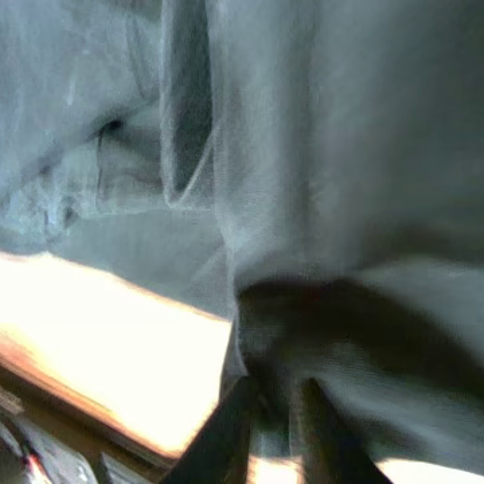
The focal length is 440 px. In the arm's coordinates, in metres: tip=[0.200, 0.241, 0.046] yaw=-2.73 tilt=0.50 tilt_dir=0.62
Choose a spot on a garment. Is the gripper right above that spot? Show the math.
Garment: at (425, 156)
Going straight down, the gripper lands at: (343, 292)
Offset right in the picture ≈ 0.016 m
Offset up in the picture ≈ 0.044 m
Picture right, in the arm's axes = (cos(yaw), sin(yaw)) = (cos(-2.73), sin(-2.73)) = (-0.916, -0.400)
Picture up, in the arm's axes = (-sin(yaw), cos(yaw)) = (0.400, -0.916)
Move = offset right · picture right + offset up · picture up = 0.016 · (-0.916, -0.400) + 0.044 · (0.400, -0.916) = (0.003, -0.047) m
New position = tip + move = (0.200, 0.241) + (0.003, -0.047) = (0.203, 0.194) m
Distance to move = √(0.003² + (-0.047)²) = 0.047 m
Lined up (within 0.02 m)? 0.047 ≥ 0.02, so no
